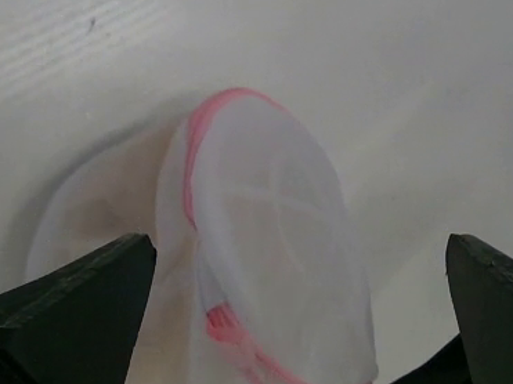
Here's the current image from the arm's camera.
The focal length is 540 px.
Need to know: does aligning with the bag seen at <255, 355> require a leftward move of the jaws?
yes
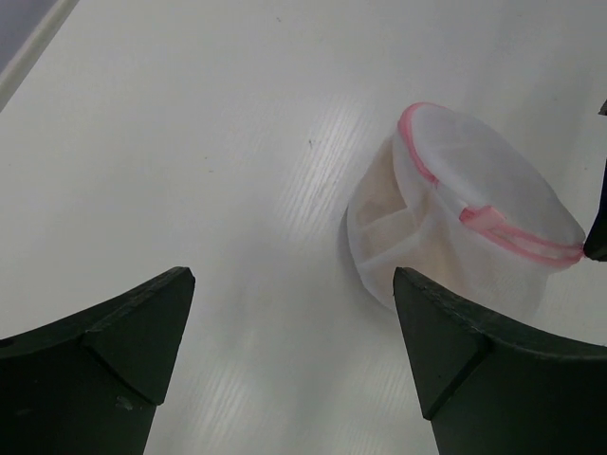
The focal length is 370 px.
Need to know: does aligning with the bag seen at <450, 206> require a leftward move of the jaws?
no
